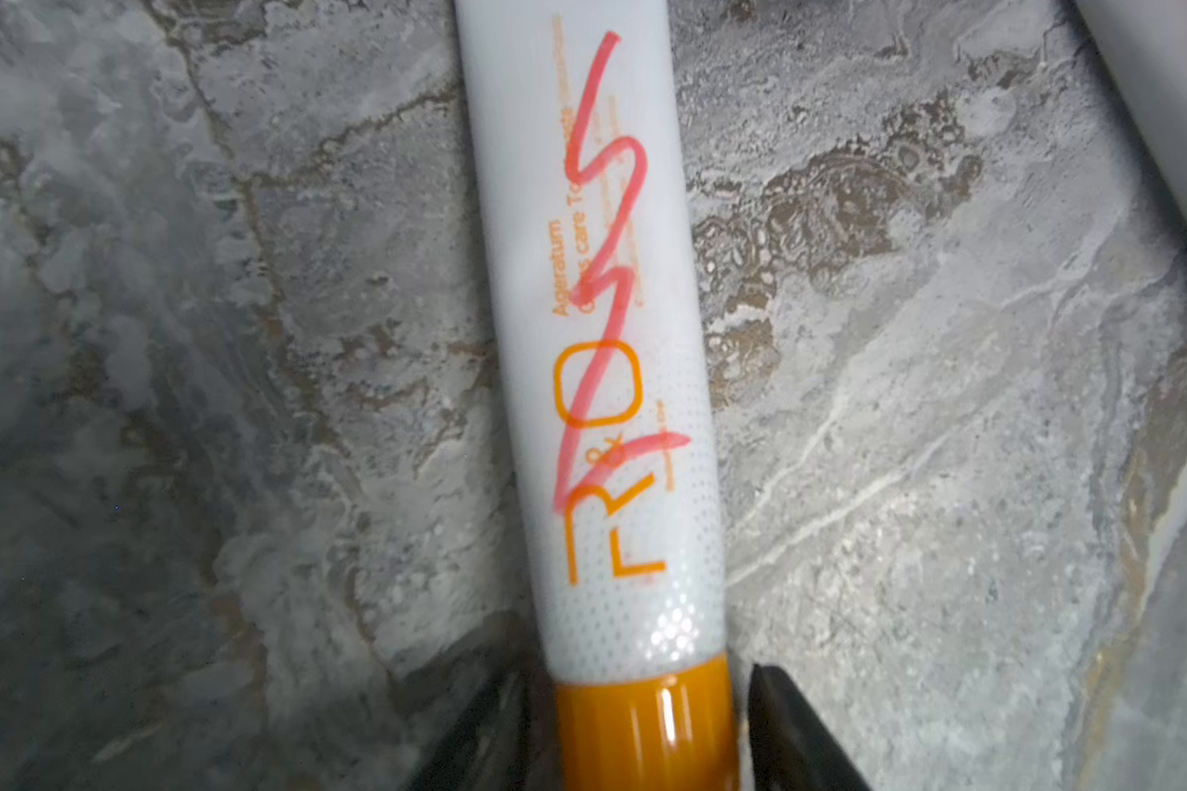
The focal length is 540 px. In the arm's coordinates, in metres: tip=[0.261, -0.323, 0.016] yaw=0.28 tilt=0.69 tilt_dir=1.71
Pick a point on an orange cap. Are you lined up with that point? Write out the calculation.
Orange cap: pixel (646, 736)
Going straight down, the gripper lands at: (647, 708)
Gap right in the image ≈ -0.002 m
Gap up in the image ≈ 0.001 m
Image right, in the arm's axes = (cos(yaw), sin(yaw)) = (cos(0.28), sin(0.28)) = (0.961, 0.276)
Image up, in the arm's axes = (-sin(yaw), cos(yaw)) = (-0.276, 0.961)
Move = gap right · image right + gap up · image up = -0.002 · (0.961, 0.276) + 0.001 · (-0.276, 0.961) = (-0.002, 0.000) m
New position = tip + move = (0.261, -0.323) + (-0.002, 0.000) = (0.259, -0.323) m
Distance to move = √((-0.002)² + 0.000²) = 0.002 m
Lined up (within 0.02 m)? 0.002 < 0.02, so yes
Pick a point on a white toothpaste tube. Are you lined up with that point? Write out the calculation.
White toothpaste tube: pixel (560, 6)
Going straight down, the gripper lands at: (647, 708)
Gap right in the image ≈ -0.017 m
Gap up in the image ≈ 0.116 m
Image right, in the arm's axes = (cos(yaw), sin(yaw)) = (cos(0.28), sin(0.28)) = (0.961, 0.276)
Image up, in the arm's axes = (-sin(yaw), cos(yaw)) = (-0.276, 0.961)
Move = gap right · image right + gap up · image up = -0.017 · (0.961, 0.276) + 0.116 · (-0.276, 0.961) = (-0.048, 0.107) m
New position = tip + move = (0.261, -0.323) + (-0.048, 0.107) = (0.213, -0.216) m
Distance to move = √((-0.048)² + 0.107²) = 0.117 m
Lined up (within 0.02 m)? 0.117 ≥ 0.02, so no
